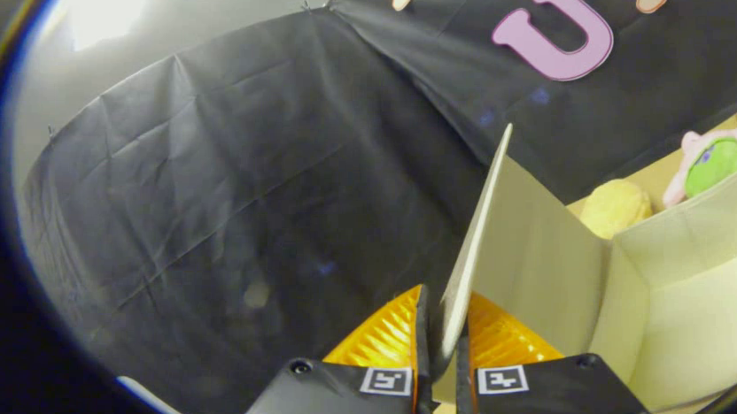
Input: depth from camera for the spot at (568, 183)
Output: About 85.0 cm.
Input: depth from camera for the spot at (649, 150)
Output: About 54.3 cm.
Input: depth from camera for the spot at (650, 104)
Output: About 46.4 cm.
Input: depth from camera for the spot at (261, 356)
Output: About 63.4 cm.
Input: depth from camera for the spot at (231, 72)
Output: About 89.0 cm.
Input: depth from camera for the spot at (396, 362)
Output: About 8.6 cm.
